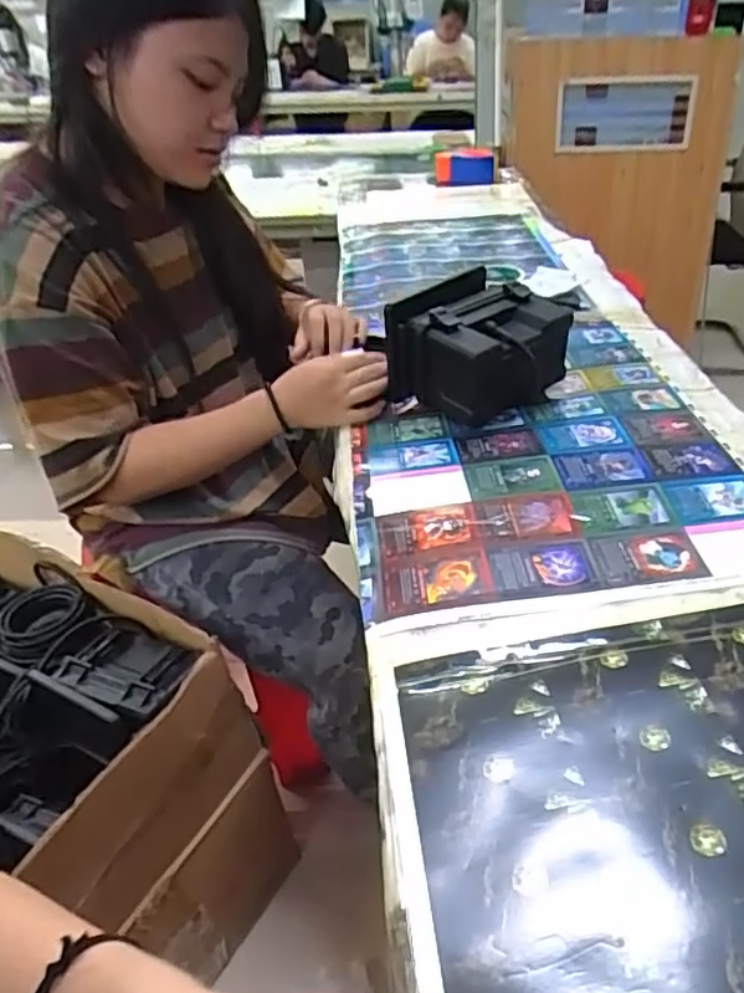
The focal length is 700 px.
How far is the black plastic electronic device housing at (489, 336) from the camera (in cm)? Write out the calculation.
Endpoints: (382, 340), (568, 340)
Physical size ~ 20.9 cm
Apparent size = 568 - 382 = 186 px
Depth = focal length * physical size / apparent size = 700 * 20.9 / 186 = 78.7 cm
